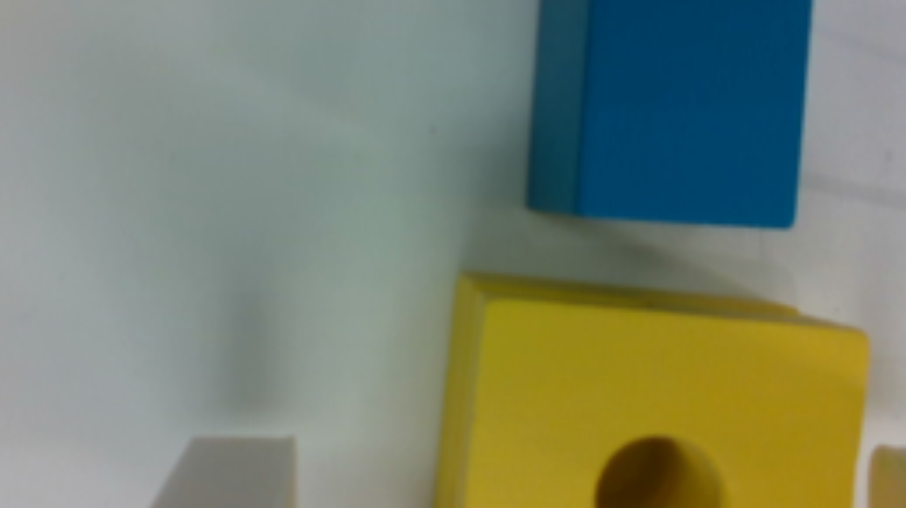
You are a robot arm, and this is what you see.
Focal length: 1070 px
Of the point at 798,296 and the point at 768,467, the point at 798,296 is lower.
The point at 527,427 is 3cm above the table.
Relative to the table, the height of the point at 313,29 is 0cm.
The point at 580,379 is 3cm above the table.
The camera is 17cm above the table.
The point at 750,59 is 3cm above the table.
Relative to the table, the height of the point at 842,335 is 3cm.
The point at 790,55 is 3cm above the table.
